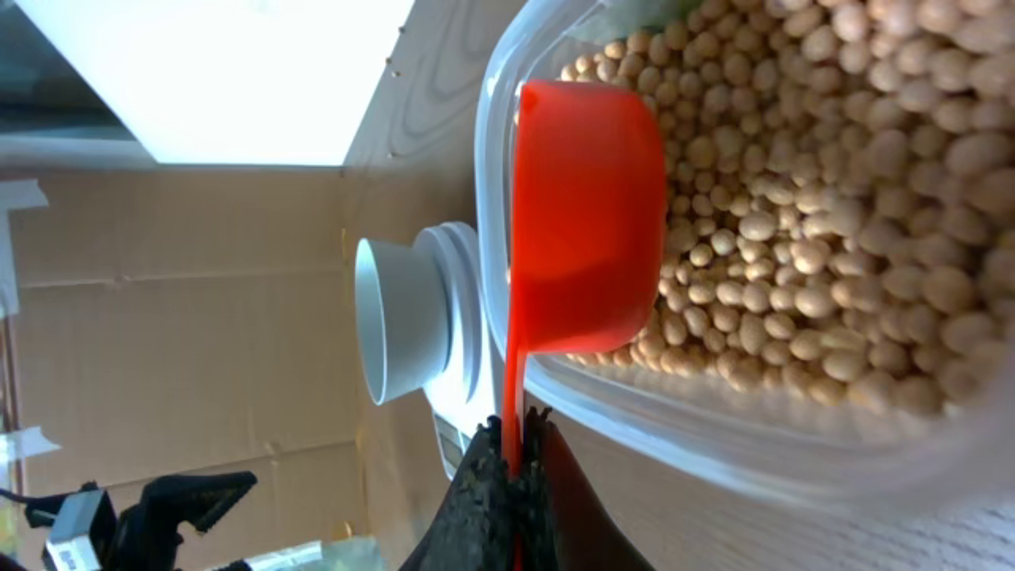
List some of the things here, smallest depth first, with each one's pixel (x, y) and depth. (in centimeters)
- round beige bead: [979, 153], 7.3 cm
- round beige bead: [961, 333], 7.4 cm
- round beige bead: [950, 291], 7.8 cm
- round beige bead: [917, 395], 7.9 cm
- round beige bead: [904, 283], 8.5 cm
- round beige bead: [874, 390], 8.7 cm
- round beige bead: [892, 357], 8.7 cm
- clear plastic bin: [763, 444], 9.1 cm
- round beige bead: [842, 365], 9.3 cm
- round beige bead: [812, 256], 9.9 cm
- round beige bead: [814, 302], 10.0 cm
- round beige bead: [782, 297], 10.6 cm
- round beige bead: [755, 295], 11.0 cm
- round beige bead: [752, 335], 11.1 cm
- round beige bead: [695, 319], 12.5 cm
- round beige bead: [652, 344], 13.5 cm
- round beige bead: [639, 42], 13.6 cm
- white cup: [403, 330], 32.4 cm
- cardboard sheet: [167, 321], 99.5 cm

